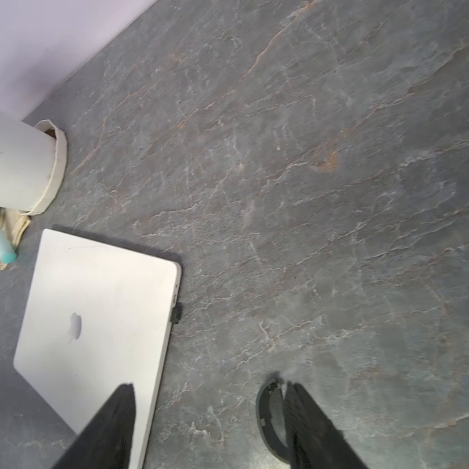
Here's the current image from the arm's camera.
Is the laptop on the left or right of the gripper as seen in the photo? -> For the laptop, it's left.
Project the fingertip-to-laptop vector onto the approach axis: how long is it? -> Looks like 7.7 in.
